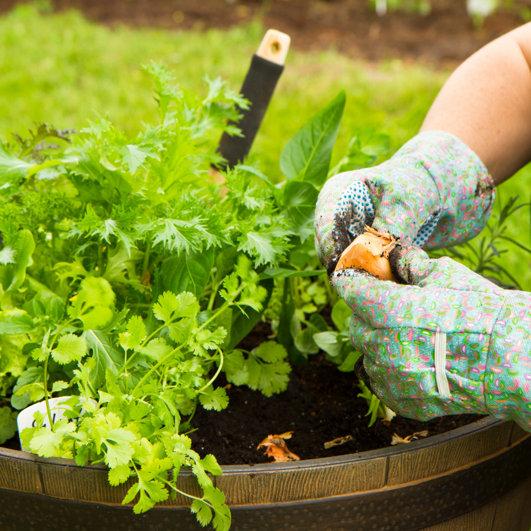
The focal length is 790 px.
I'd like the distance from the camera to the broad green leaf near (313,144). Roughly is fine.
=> 71 centimetres
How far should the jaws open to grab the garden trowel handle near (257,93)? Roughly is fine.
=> 3 centimetres
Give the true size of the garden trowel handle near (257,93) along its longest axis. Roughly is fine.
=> 15 centimetres
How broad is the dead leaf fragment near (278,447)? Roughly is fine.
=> 2 centimetres
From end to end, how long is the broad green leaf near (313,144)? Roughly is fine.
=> 9 centimetres
